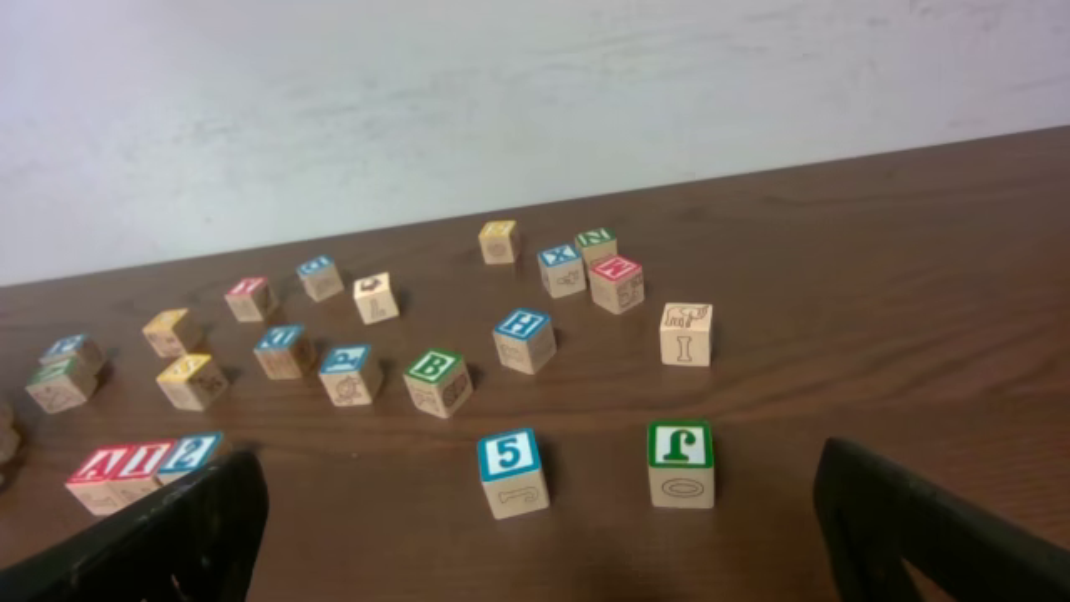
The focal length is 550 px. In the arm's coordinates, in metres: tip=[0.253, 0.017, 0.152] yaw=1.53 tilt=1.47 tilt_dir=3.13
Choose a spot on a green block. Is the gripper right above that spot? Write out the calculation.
Green block: at (681, 464)
Going straight down, the gripper lands: below the picture
Error right in the picture ≈ 0.044 m
Error up in the picture ≈ 0.115 m
Picture right, in the arm's axes = (cos(yaw), sin(yaw)) = (cos(1.53), sin(1.53)) = (0.041, 0.999)
Picture up, in the arm's axes = (-sin(yaw), cos(yaw)) = (-0.999, 0.041)
Move = error right * picture right + error up * picture up = 0.044 * (0.041, 0.999) + 0.115 * (-0.999, 0.041) = (-0.113, 0.049) m
New position = tip + move = (0.253, 0.017) + (-0.113, 0.049) = (0.140, 0.066) m
Distance to move = sqrt((-0.113)^2 + 0.049^2) = 0.123 m
Lined up (within 0.02 m)? 0.123 >= 0.02, so no
